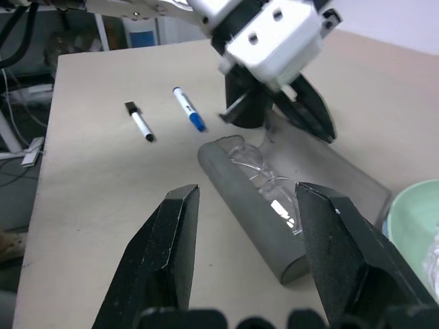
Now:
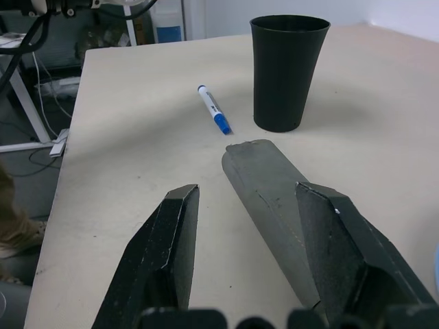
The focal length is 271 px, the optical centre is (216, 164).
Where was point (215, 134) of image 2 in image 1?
[190, 132]
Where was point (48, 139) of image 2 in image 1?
[19, 149]
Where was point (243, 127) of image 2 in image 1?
[217, 124]
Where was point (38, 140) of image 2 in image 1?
[8, 151]
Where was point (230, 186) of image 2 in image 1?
[206, 178]
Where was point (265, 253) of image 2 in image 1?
[239, 235]
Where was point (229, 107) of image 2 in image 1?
[203, 106]
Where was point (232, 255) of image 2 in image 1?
[209, 238]
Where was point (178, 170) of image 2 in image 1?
[156, 166]
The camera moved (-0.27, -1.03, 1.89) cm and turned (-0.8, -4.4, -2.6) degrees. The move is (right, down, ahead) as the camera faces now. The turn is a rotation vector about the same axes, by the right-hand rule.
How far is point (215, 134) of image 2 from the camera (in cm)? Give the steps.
Same point in image 1: (190, 132)
Lens distortion: small
With the camera's turn undone = (190, 132) rotated by (0.8, 4.4, 2.6) degrees = (212, 128)
Shift in y = 128 − 134 = -6 px, too small to triangulate
Estimated depth ≈ 32.2 cm
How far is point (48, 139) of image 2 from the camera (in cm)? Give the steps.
Same point in image 1: (19, 149)
Lens distortion: small
With the camera's turn undone = (19, 149) rotated by (0.8, 4.4, 2.6) degrees = (50, 138)
Shift in x = 50 − 48 = 2 px, too small to triangulate
Estimated depth ≈ 139.0 cm
